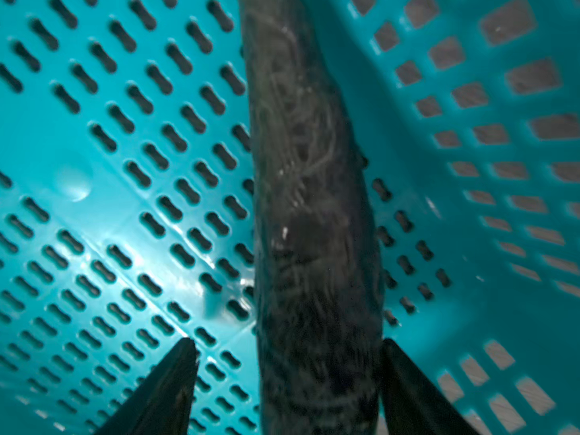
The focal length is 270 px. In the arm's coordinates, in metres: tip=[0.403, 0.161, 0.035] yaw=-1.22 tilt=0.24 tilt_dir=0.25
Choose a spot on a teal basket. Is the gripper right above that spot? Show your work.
Teal basket: at (51, 123)
Going straight down, the gripper lands at: (296, 319)
Gap right in the image ≈ -0.082 m
Gap up in the image ≈ 0.074 m
Image right, in the arm's axes = (cos(yaw), sin(yaw)) = (cos(-1.22), sin(-1.22)) = (0.344, -0.939)
Image up, in the arm's axes = (-sin(yaw), cos(yaw)) = (0.939, 0.344)
Move = gap right × image right + gap up × image up = -0.082 × (0.344, -0.939) + 0.074 × (0.939, 0.344) = (0.041, 0.102) m
Target = tip + move = (0.403, 0.161) + (0.041, 0.102) = (0.444, 0.263) m
Distance to move = √(0.041² + 0.102²) = 0.110 m
Lined up (within 0.02 m)? 0.110 ≥ 0.02, so no
